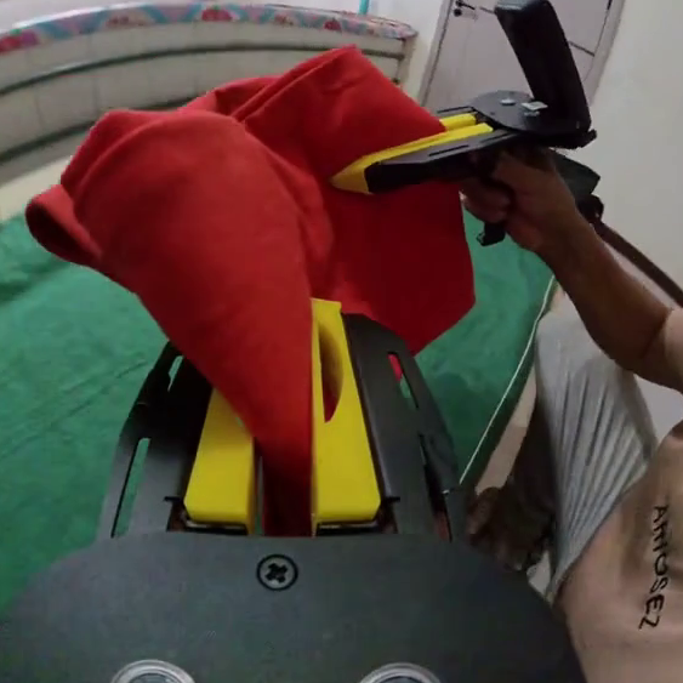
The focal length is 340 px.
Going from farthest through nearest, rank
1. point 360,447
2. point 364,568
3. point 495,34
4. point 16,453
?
point 495,34
point 16,453
point 360,447
point 364,568

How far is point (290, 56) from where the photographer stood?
1.361 m

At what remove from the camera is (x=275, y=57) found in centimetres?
130.3

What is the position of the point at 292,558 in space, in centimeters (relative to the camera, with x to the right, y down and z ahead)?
(-0.7, 3.7, 5.1)

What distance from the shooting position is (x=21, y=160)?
73.6cm

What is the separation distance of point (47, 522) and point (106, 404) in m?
0.139

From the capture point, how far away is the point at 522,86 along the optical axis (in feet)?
5.687

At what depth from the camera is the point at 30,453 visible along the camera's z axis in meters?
0.247

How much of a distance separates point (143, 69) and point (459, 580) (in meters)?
1.542

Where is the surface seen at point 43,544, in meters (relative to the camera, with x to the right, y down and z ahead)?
(-0.264, 0.200, 0.206)

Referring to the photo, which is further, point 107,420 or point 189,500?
point 107,420

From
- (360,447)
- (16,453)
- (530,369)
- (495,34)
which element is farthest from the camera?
(495,34)

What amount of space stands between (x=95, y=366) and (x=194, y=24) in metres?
1.419

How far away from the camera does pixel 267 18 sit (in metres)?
1.095

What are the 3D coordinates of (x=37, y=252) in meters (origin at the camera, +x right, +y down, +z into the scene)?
(-0.469, -0.131, 0.381)

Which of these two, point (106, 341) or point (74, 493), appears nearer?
point (74, 493)

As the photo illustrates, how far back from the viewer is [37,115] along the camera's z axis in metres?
0.686

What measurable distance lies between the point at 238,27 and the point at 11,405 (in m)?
1.626

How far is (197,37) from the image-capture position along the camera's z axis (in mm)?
939

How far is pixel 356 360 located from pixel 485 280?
57.3cm

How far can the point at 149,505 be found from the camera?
0.195 ft

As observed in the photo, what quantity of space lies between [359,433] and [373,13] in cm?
310.0

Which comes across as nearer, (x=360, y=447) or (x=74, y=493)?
(x=360, y=447)
